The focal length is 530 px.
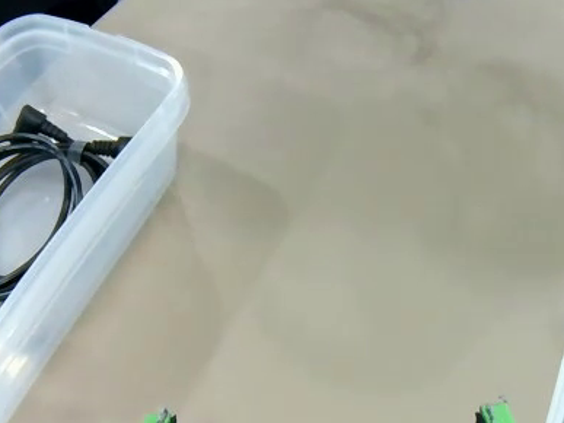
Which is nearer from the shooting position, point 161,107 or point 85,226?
point 85,226

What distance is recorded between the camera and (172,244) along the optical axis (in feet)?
1.422

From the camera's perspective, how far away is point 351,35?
0.592 m

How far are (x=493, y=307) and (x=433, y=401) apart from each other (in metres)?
0.103

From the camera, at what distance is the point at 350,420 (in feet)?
1.190

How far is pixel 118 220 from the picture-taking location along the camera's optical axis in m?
0.379

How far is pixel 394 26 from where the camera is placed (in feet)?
1.995

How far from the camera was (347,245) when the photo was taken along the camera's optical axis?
44.1cm

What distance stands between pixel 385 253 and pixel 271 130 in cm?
16.2

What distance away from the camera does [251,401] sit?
14.45 inches

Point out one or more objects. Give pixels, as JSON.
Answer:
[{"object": "clear bin", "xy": [142, 104]}]

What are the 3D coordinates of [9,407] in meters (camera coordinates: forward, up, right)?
(0.335, -0.137, -0.205)

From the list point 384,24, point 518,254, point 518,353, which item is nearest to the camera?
point 518,353

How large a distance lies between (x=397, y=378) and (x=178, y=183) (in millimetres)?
251

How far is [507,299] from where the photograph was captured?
1.386 feet

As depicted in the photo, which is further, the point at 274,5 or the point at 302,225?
the point at 274,5

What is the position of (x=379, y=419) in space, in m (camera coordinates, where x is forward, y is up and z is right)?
(0.364, -0.153, 0.071)

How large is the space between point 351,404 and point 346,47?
391 mm
